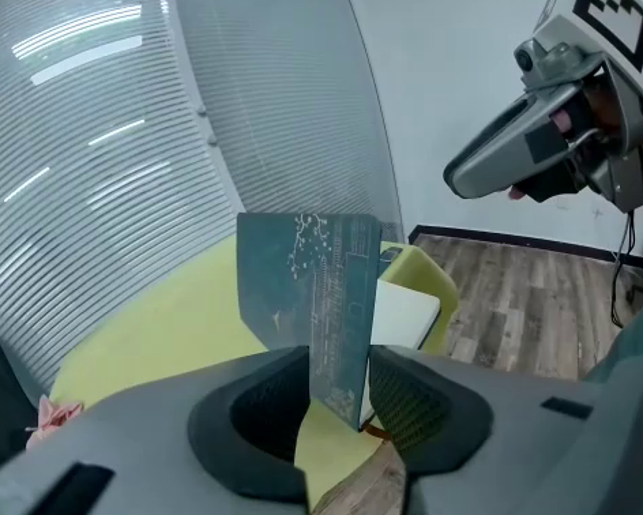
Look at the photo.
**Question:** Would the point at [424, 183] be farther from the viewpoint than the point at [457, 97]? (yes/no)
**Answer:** Yes

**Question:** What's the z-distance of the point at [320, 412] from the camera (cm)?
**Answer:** 17.2 cm

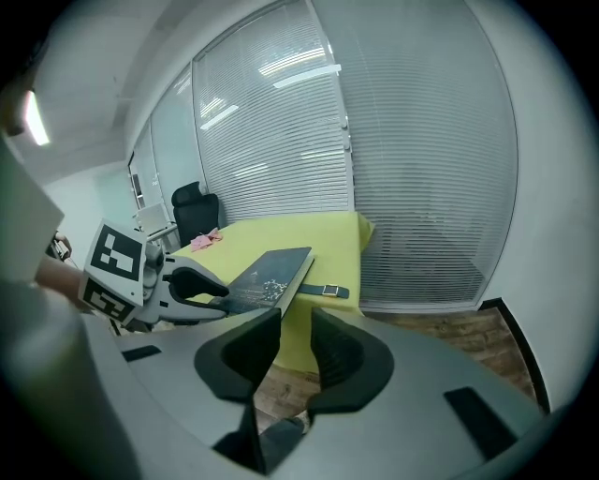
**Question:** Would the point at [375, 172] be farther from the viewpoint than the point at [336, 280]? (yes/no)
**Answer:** Yes

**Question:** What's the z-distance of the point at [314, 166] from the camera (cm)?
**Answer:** 68.7 cm

